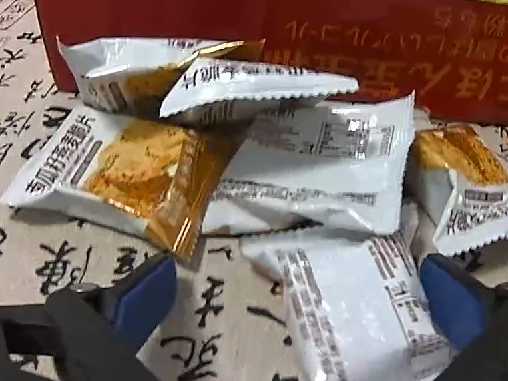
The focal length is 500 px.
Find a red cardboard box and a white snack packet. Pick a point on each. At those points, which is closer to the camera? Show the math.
Red cardboard box: at (478, 61), depth ~ 21.9 cm
White snack packet: at (330, 163), depth ~ 17.8 cm
Compare the depths: 17.8 < 21.9
Answer: white snack packet
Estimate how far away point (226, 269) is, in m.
0.17
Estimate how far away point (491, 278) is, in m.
0.17
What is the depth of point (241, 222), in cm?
17.6
